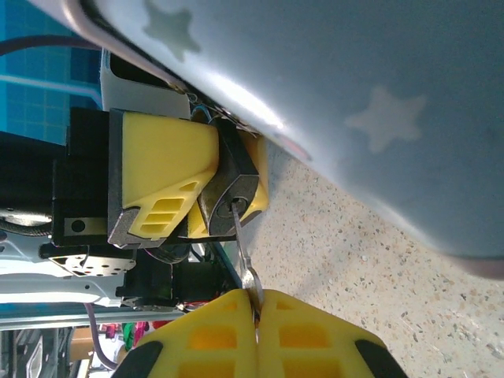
For a straight-on approach to the small dark padlock at (233, 193), shift the end effector 0.008 meters to the left and 0.027 meters up.
Along where the gripper points, the separation between its tips and the small dark padlock at (233, 193) is 0.022 meters.
